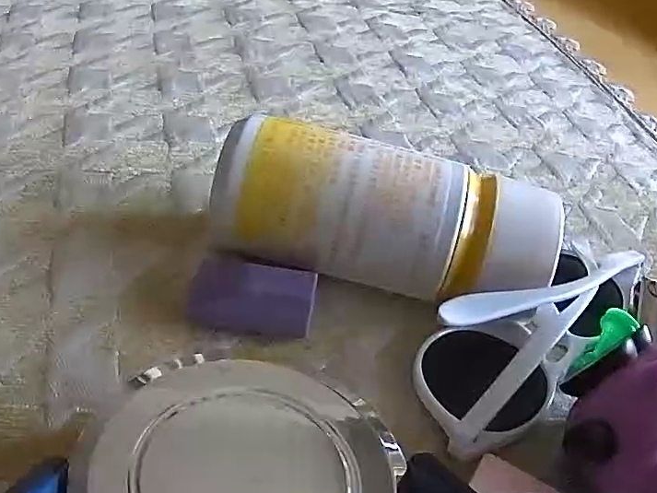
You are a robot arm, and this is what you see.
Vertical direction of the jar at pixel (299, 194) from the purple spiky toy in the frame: up
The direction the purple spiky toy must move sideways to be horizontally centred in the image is left.
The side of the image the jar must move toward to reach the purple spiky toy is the right.
